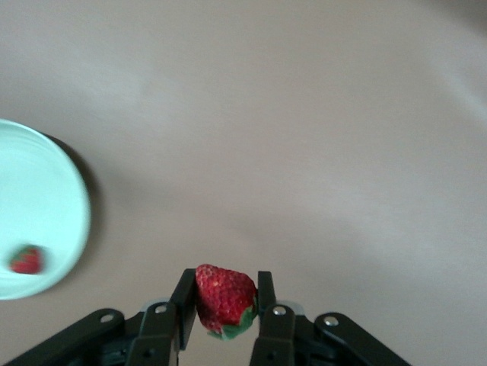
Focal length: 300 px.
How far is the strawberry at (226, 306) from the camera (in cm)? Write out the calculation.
Actual size ≈ 3.2 cm
Endpoints: (226, 269), (226, 339)
Size in pixels = 339 - 269 = 70 px
Depth = focal length · actual size / size in pixels = 300 · 3.2 / 70 = 13.7 cm
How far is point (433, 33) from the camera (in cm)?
35.1
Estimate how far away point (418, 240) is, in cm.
36.9
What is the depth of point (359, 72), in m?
0.351
